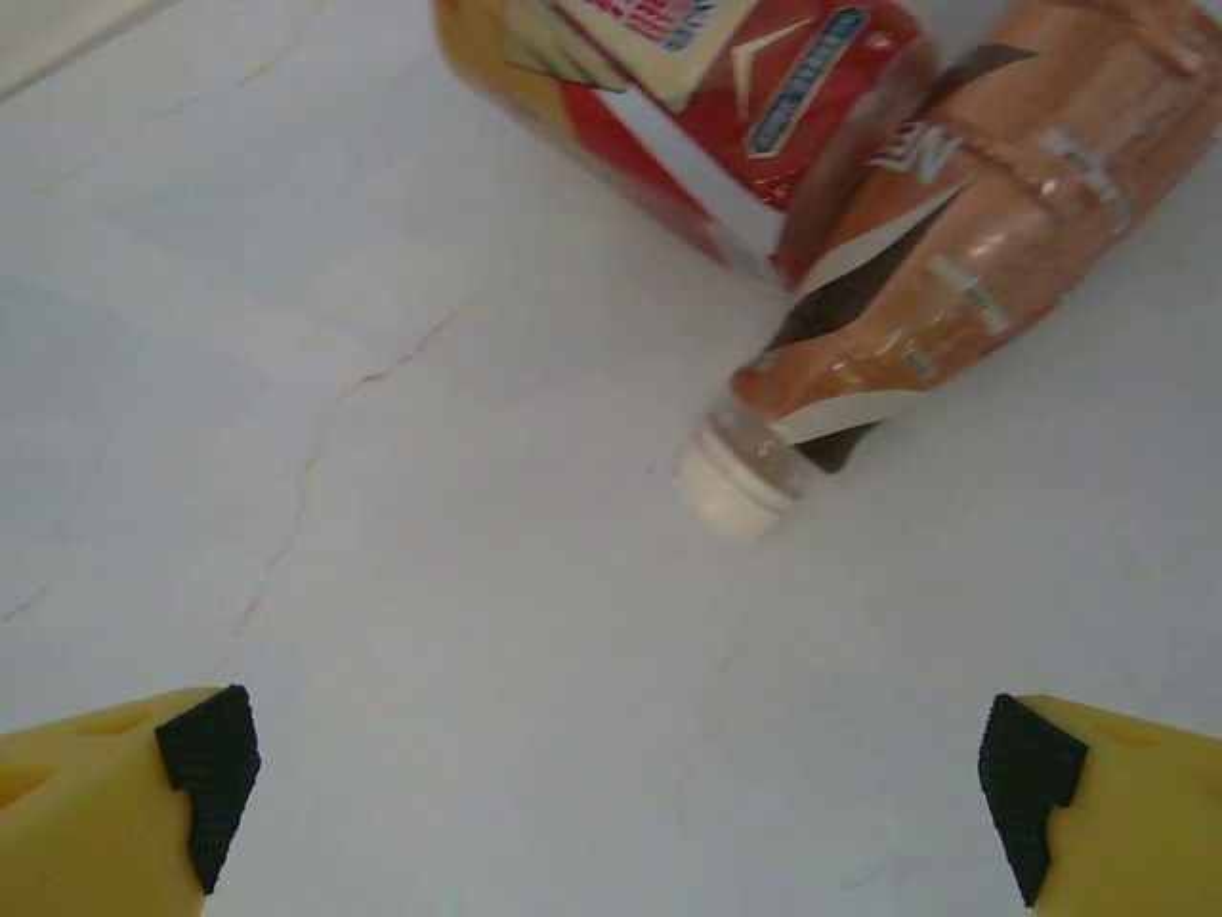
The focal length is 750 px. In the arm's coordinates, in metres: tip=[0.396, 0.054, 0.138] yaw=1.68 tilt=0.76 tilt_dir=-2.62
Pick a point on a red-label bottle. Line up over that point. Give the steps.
Red-label bottle: at (974, 237)
Going straight down, the gripper lands at: (774, 671)
Offset right in the image ~ 0.053 m
Offset up in the image ~ 0.093 m
Image right, in the arm's axes = (cos(yaw), sin(yaw)) = (cos(1.68), sin(1.68)) = (-0.109, 0.994)
Image up, in the arm's axes = (-sin(yaw), cos(yaw)) = (-0.994, -0.109)
Move = offset right * image right + offset up * image up = 0.053 * (-0.109, 0.994) + 0.093 * (-0.994, -0.109) = (-0.098, 0.043) m
Goal = tip + move = (0.396, 0.054) + (-0.098, 0.043) = (0.298, 0.097) m
Length of the move = sqrt((-0.098)**2 + 0.043**2) = 0.107 m
Lined up already (within 0.02 m)? 0.107 >= 0.02, so no
